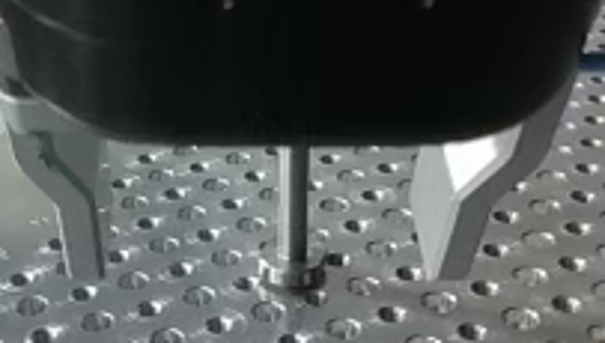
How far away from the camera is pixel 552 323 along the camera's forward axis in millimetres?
237

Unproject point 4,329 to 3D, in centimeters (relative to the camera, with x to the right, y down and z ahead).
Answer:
(-7.7, 4.1, 22.7)

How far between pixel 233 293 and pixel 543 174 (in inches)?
4.76

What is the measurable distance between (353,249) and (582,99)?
143mm

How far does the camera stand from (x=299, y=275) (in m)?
0.25

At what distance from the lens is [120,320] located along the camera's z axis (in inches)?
9.13

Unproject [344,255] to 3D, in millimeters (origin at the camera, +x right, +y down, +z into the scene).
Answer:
(12, 24, 263)

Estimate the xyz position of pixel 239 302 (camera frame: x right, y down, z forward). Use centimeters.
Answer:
(-1.7, 3.5, 24.1)

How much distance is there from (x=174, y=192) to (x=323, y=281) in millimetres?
70

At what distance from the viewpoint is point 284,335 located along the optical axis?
0.753 ft

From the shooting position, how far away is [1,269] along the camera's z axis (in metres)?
0.25

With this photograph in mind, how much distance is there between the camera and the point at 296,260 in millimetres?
249

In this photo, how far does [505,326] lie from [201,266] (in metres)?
0.08

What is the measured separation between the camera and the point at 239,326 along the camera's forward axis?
0.761 ft

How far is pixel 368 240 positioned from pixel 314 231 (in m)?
0.02

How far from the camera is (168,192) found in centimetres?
29.6

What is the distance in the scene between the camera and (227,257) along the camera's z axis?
0.865 feet
